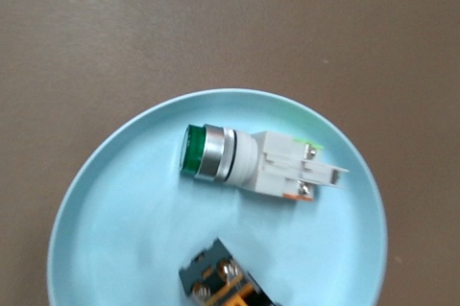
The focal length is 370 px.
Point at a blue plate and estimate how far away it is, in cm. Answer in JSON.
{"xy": [133, 221], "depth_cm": 19.2}
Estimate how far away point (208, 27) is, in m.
0.196
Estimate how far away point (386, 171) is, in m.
0.241
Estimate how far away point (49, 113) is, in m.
0.178
